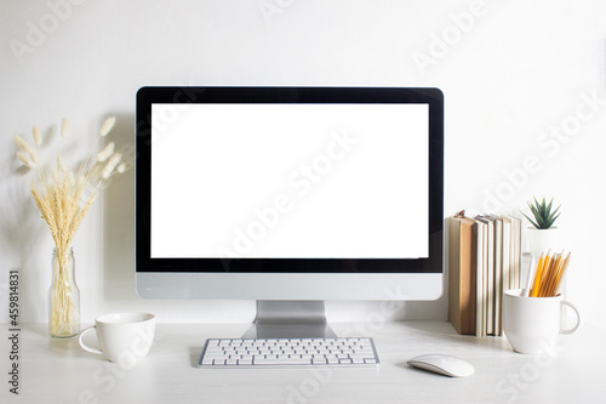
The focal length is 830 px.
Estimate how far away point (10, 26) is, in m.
1.535
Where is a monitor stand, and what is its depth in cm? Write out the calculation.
Pixel: (290, 320)
Edges: (255, 320), (326, 320)
Span in the image = 326 - 255 = 71 px
Physical span ~ 12.9 cm
Depth = focal length * physical span / span in the image = 830 * 12.9 / 71 = 150.8 cm
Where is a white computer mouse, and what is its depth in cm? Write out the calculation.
Pixel: (442, 365)
Edges: (409, 360), (473, 369)
Span in the image = sqrt((473 - 409)**2 + (369 - 360)**2) = 65 px
Physical span ~ 9.7 cm
Depth = focal length * physical span / span in the image = 830 * 9.7 / 65 = 123.9 cm
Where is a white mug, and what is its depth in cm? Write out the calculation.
Pixel: (535, 320)
Edges: (503, 317), (578, 325)
Span in the image = sqrt((578 - 503)**2 + (325 - 317)**2) = 75 px
Physical span ~ 12.1 cm
Depth = focal length * physical span / span in the image = 830 * 12.1 / 75 = 133.9 cm
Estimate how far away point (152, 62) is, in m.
1.542
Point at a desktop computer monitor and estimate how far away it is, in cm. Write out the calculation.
Pixel: (289, 194)
Edges: (136, 192), (441, 194)
Span in the image = sqrt((441 - 136)**2 + (194 - 192)**2) = 305 px
Physical span ~ 52.1 cm
Depth = focal length * physical span / span in the image = 830 * 52.1 / 305 = 141.8 cm
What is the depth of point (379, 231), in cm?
141.6
